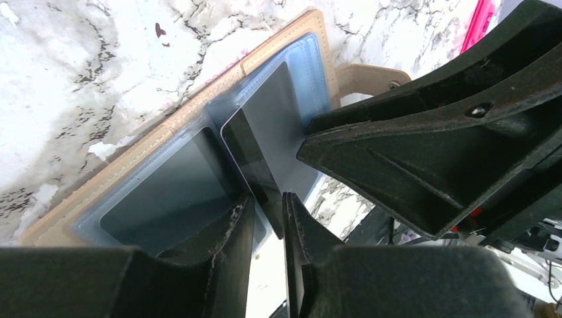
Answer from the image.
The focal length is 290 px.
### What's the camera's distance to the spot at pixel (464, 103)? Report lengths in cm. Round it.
12 cm.

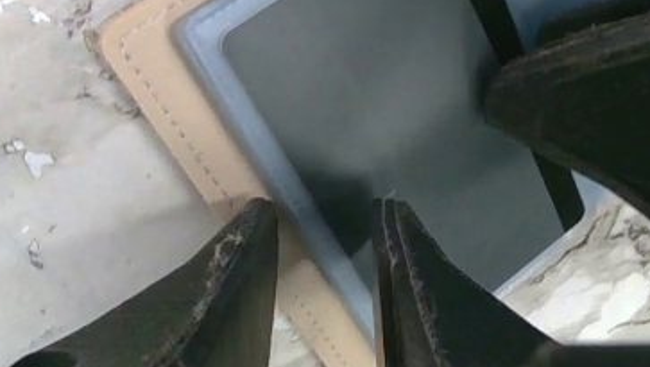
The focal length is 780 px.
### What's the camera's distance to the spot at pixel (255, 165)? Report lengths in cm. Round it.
15 cm.

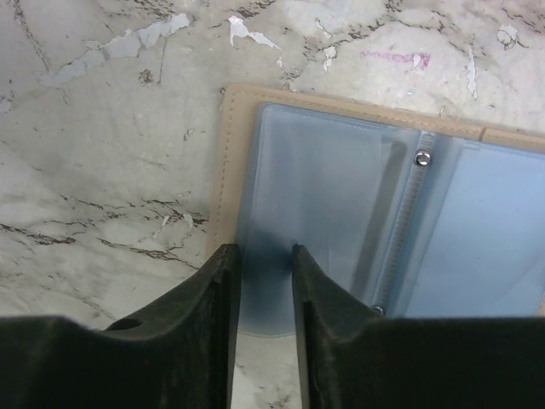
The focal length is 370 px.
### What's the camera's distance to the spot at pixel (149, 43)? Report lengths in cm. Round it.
13 cm.

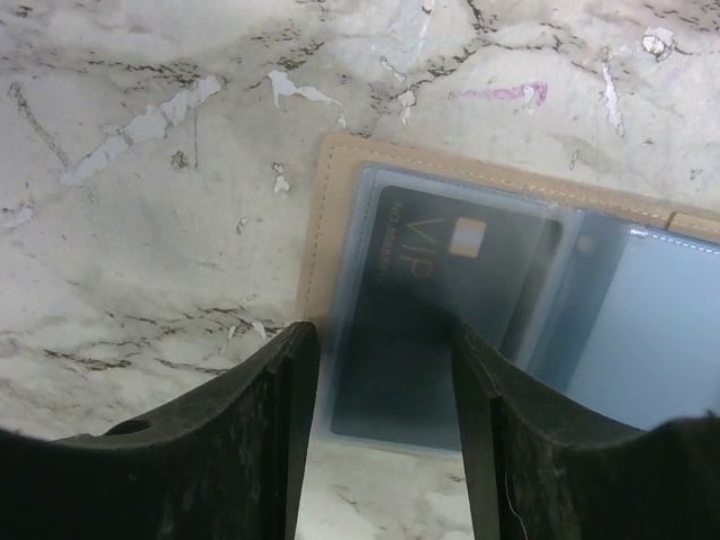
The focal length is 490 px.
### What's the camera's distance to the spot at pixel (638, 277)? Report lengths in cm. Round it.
14 cm.

